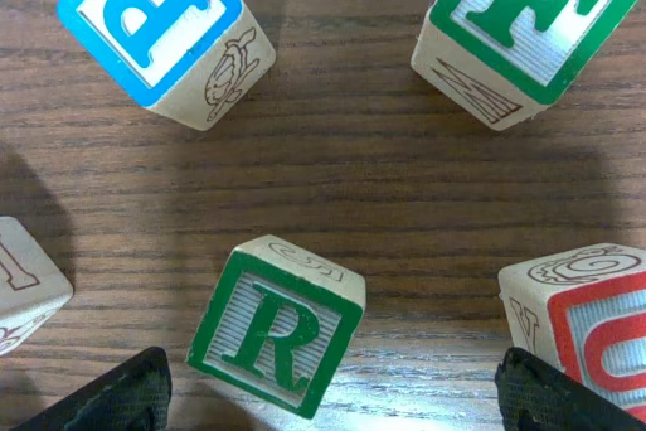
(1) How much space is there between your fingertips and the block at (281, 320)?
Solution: Around 0.021m, I'd say.
